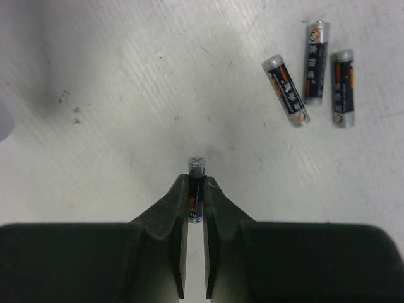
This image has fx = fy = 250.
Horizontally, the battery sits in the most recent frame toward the right.
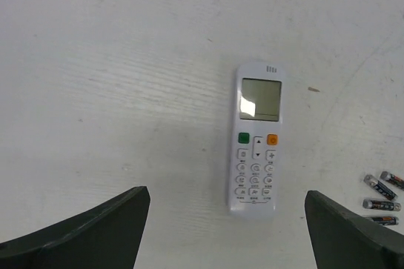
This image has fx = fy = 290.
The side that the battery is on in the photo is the right.
